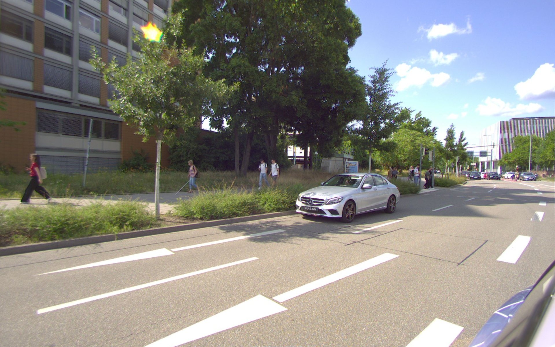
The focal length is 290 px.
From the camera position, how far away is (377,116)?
15.1 meters

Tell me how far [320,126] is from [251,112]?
5784 mm

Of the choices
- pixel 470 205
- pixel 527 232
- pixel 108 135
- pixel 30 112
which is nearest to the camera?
pixel 527 232

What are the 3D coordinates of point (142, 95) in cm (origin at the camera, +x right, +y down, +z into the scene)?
(-301, -164, 659)

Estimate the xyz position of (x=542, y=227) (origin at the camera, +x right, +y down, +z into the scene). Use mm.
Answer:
(7226, 1490, 7708)

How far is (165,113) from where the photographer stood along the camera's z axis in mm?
7382

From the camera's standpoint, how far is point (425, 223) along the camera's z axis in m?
8.29

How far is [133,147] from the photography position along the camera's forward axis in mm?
23985

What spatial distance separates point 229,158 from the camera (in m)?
30.2

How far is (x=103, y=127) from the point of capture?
22035mm

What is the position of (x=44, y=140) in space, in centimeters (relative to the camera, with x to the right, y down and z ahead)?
(-1485, -186, 1859)

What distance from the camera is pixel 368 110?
15.2m

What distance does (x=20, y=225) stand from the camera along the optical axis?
19.1 feet

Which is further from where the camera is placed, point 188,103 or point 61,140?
point 61,140

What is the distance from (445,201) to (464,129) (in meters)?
31.4

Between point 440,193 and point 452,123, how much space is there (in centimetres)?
1428

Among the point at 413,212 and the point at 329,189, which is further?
the point at 413,212

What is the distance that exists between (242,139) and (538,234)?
2869cm

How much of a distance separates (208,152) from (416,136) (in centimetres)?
3652

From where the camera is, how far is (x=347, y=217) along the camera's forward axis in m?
8.36

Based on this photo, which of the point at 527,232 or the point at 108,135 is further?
the point at 108,135

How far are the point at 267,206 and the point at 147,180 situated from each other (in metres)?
8.74

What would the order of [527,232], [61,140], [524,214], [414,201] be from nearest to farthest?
[527,232]
[524,214]
[414,201]
[61,140]
